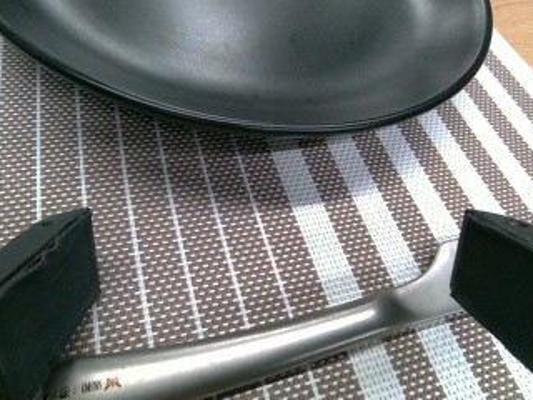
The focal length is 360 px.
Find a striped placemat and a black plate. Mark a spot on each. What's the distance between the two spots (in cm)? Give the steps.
Striped placemat: at (255, 229), depth ≈ 11.3 cm
Black plate: at (277, 67), depth ≈ 14.1 cm
Gap in the image plane ≈ 6.2 cm
Depth gap = 14.1 - 11.3 = 2.8 cm
Distance = √(gap in the image plane² + depth gap²) = √(6.2² + 2.8²) = 6.8 cm
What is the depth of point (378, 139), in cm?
14.0
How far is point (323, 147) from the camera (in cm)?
13.4
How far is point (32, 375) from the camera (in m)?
0.061
